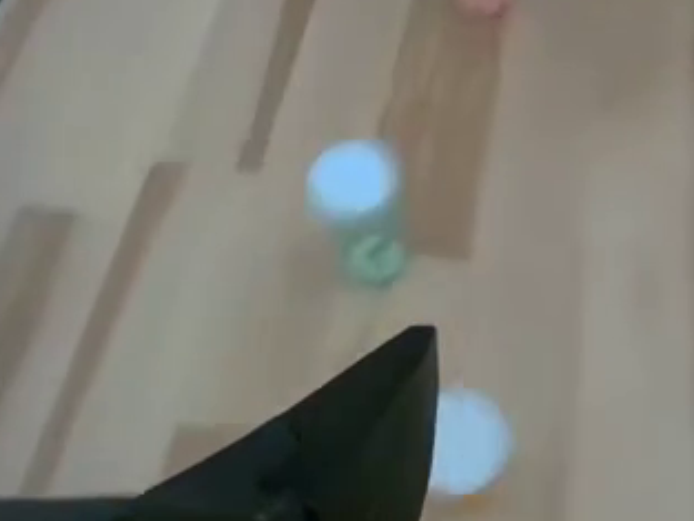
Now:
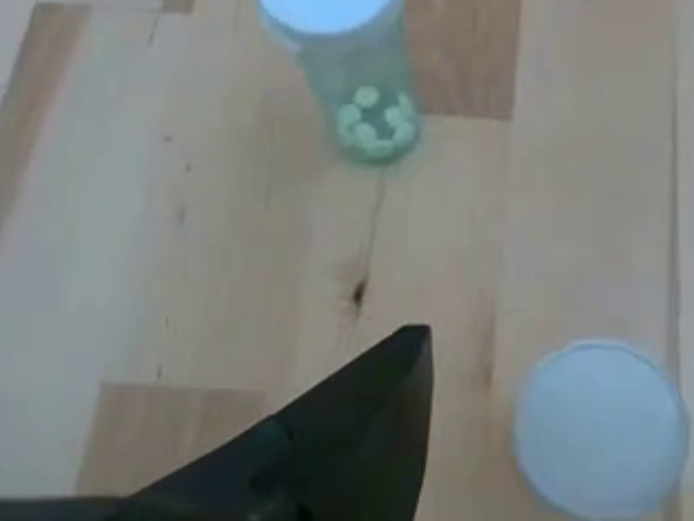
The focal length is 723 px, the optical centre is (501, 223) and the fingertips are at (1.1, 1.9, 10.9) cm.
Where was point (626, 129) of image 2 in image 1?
[548, 272]
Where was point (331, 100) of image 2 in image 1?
[347, 243]
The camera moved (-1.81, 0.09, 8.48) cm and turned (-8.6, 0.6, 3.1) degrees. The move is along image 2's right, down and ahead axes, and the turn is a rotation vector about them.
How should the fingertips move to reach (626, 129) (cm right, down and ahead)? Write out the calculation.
In image 1: (548, 272)
Lens distortion: small
Without the rotation = (548, 272) rotated by (8.6, -0.6, -3.1) degrees = (540, 161)
Disparity in x = 540 - 626 = -86 px
Pixels from centre = 540 - 501 = 39 px
Depth = (focal length * move right - pixels from centre * move ahead) / disparity = (723 * (-1.81) - 39 * 8.48) / (-86) = (-1308.63 - 330.72) / (-86) = -1639.35 / (-86) = 19.1 cm
Right of the camera = (x - centre x) * depth / focal length = (626 - 501) * 19.1 / 723 = 3.3 cm
Down from the camera = (y - centre y) * depth / focal length = (129 - 223) * 19.1 / 723 = -2.5 cm
Offset = (right, down, depth) - fingertips = (3.3, -2.5, 19.1) - (1.1, 1.9, 10.9) = (2.2, -4.4, 8.2) cm
Between the fingers? no
